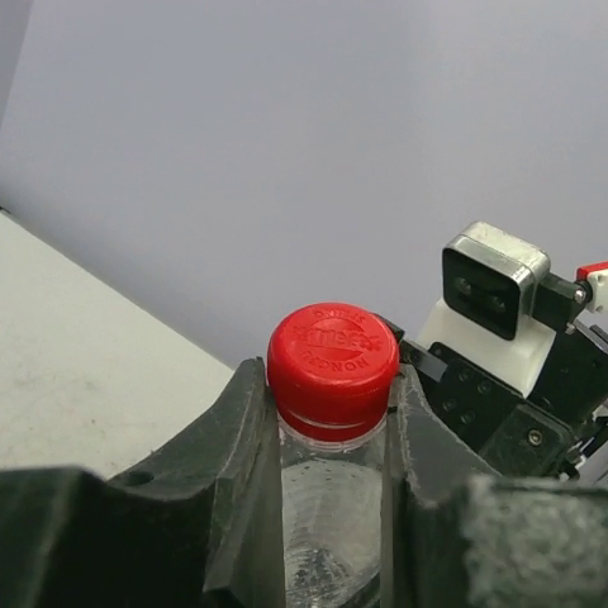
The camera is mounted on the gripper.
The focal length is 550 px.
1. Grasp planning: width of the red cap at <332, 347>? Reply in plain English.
The real width of the red cap at <332, 347> is roughly 3.0 cm.
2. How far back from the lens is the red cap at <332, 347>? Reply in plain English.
Looking through the camera, the red cap at <332, 347> is about 12.8 cm away.
